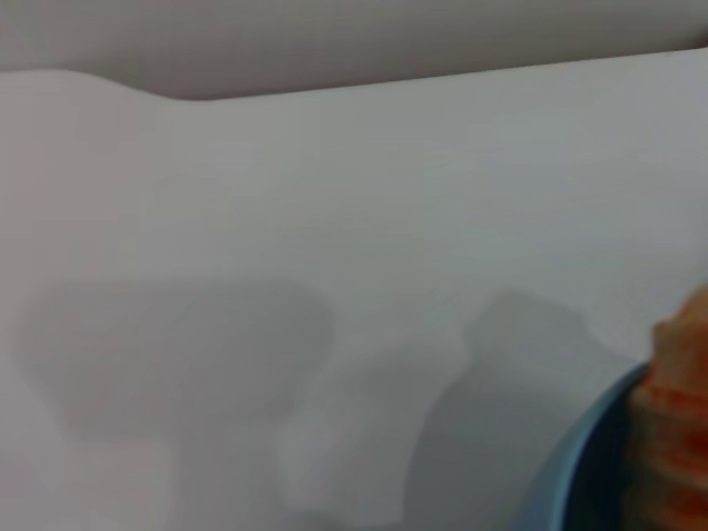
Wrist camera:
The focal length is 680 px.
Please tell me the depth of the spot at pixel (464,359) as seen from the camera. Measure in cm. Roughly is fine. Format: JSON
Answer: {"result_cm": 26}
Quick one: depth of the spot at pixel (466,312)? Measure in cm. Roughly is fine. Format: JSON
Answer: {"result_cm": 27}
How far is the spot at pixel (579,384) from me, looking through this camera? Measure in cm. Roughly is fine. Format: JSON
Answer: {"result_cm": 27}
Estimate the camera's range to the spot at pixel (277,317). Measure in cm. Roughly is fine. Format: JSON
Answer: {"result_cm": 25}
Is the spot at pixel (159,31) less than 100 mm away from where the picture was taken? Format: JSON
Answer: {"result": false}
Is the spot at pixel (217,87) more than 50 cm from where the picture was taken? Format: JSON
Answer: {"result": false}
